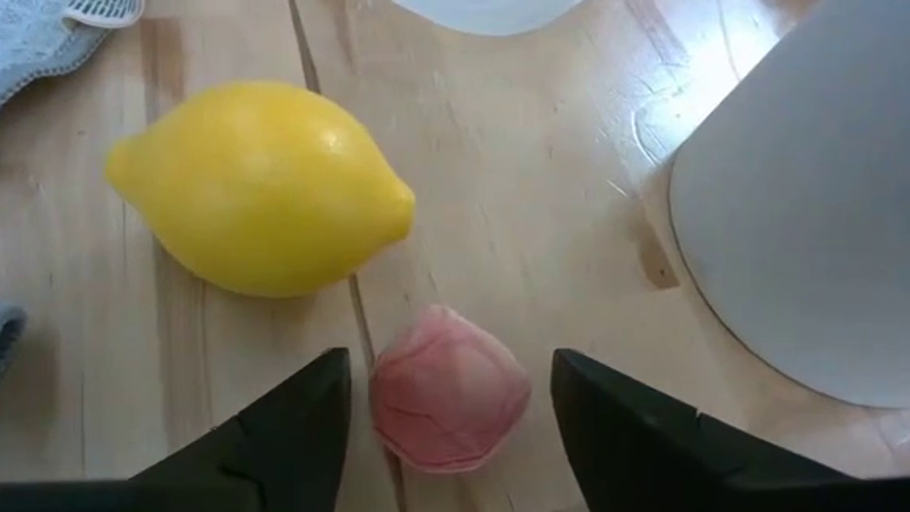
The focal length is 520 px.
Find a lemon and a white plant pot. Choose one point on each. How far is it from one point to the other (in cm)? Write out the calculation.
Lemon: at (256, 187), depth ≈ 9.2 cm
White plant pot: at (814, 222), depth ≈ 10.8 cm
Offset in the image plane ≈ 11.3 cm
Depth offset = 10.8 - 9.2 = 1.6 cm
Distance = sqrt(offset in the image plane^2 + depth offset^2) = sqrt(11.3^2 + 1.6^2) = 11.4 cm
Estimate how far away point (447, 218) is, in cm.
13.7
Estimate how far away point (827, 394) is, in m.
0.130
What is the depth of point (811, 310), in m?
0.117
